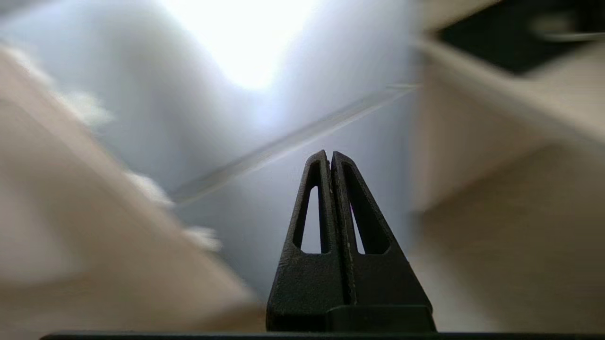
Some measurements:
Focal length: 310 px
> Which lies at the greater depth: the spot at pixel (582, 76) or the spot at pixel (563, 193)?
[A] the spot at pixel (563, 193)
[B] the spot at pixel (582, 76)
A
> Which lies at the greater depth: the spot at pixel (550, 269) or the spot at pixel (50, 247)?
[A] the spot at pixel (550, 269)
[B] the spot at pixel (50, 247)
A
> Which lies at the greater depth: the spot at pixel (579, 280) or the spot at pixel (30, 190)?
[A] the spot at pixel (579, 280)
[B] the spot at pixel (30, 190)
A
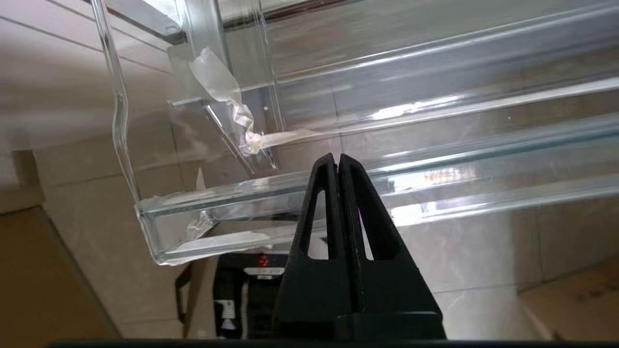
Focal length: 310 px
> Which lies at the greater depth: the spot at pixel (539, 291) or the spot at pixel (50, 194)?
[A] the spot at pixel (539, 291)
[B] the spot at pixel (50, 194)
B
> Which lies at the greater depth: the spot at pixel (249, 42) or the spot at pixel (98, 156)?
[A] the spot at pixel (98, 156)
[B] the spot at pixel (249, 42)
A
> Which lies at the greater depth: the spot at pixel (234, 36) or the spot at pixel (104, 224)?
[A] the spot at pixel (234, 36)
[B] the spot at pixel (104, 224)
B
